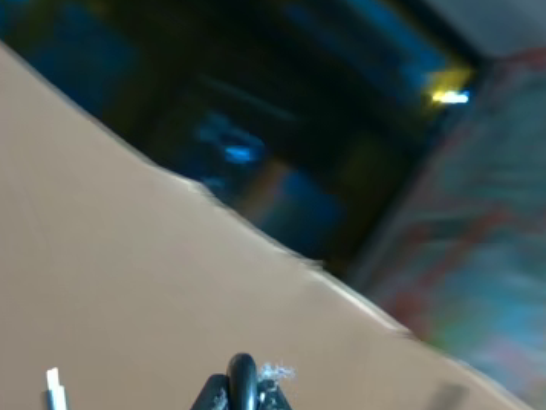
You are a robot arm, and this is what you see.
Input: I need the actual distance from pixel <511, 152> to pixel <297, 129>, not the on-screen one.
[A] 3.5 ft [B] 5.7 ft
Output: A
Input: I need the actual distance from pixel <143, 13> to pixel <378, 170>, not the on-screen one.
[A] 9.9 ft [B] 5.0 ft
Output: B
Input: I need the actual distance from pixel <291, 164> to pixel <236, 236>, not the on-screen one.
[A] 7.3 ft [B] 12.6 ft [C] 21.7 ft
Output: A
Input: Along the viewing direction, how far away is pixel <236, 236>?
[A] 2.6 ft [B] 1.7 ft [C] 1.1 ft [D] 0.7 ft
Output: B
